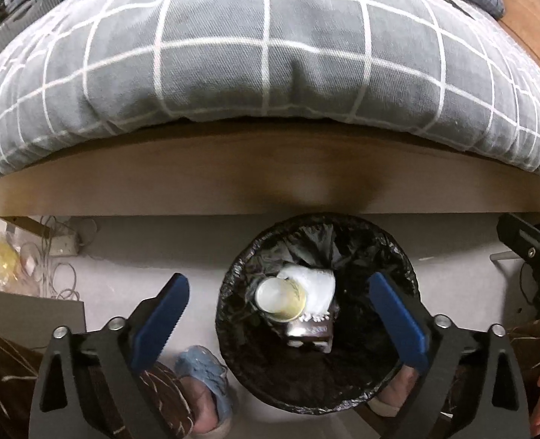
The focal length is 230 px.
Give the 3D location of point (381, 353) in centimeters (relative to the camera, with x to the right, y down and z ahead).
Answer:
(16.7, 20.7, 28.2)

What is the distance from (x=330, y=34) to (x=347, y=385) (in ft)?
1.257

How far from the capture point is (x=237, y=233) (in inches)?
21.46

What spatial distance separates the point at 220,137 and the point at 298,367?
14.53 inches

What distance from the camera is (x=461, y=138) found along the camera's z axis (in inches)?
4.13

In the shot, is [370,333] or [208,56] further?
[370,333]

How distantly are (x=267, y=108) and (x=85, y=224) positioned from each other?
72.8cm

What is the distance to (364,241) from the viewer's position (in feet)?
1.034

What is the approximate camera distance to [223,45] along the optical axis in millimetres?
77

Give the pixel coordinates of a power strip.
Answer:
(60,247)

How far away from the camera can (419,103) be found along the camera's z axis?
0.092 metres

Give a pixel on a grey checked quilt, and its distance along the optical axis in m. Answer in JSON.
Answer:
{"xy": [265, 64], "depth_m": 0.083}

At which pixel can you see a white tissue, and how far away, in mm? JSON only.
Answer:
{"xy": [318, 286], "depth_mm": 399}

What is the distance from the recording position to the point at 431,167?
0.605ft

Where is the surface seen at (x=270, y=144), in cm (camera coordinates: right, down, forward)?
(0.0, -5.4, 16.2)

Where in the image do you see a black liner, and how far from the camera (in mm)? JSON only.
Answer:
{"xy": [360, 387], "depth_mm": 243}

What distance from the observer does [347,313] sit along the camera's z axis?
1.325 feet

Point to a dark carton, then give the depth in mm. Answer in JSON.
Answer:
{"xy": [311, 333], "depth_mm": 407}

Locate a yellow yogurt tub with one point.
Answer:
(280, 299)

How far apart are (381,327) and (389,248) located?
0.444ft

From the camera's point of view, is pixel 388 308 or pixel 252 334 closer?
pixel 388 308

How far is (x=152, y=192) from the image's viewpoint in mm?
236

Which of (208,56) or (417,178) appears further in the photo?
(417,178)
